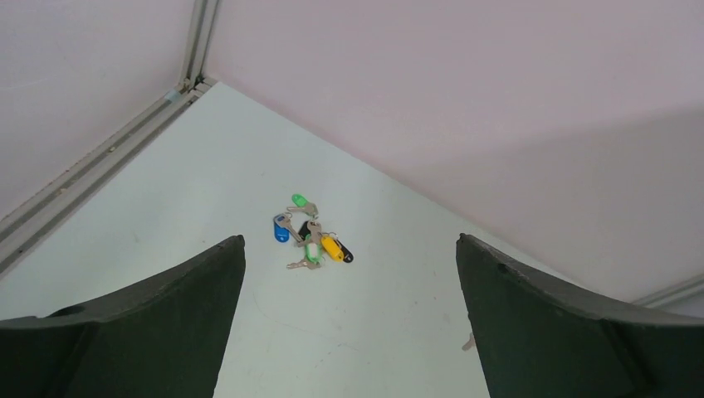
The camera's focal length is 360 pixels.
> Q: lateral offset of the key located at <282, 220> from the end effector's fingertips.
Left 110mm
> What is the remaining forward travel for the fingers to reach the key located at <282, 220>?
255mm
